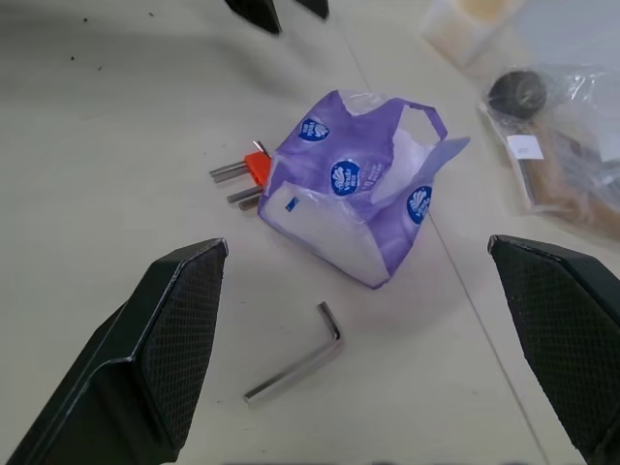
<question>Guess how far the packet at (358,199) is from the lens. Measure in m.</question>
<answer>approximately 0.218 m</answer>
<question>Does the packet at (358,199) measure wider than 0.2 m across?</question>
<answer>no</answer>
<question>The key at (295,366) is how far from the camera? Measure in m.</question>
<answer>approximately 0.204 m</answer>
